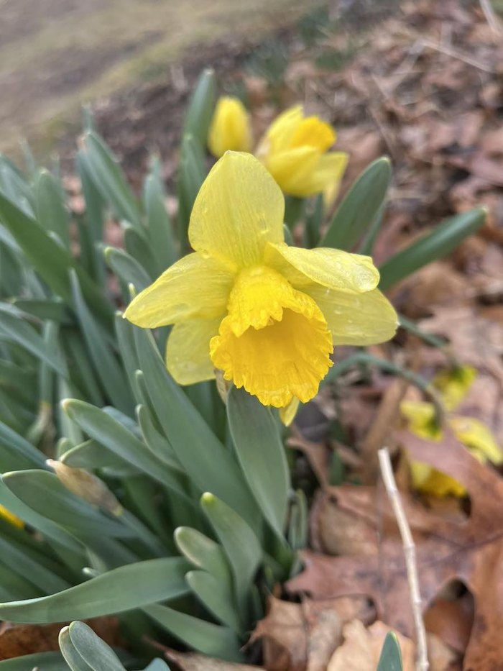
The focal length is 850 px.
Less than 0.11 metres from the camera: is that where pixel (228, 493) is? No.
In this picture, how far from the camera is the blade-shaped leaf at (260, 454)? Roughly 0.262 metres.
So how far away from us is pixel (77, 482) in this picture? Roughly 0.264 metres.
From this vantage point, how far off is pixel (422, 249)? Roughly 0.348 metres.
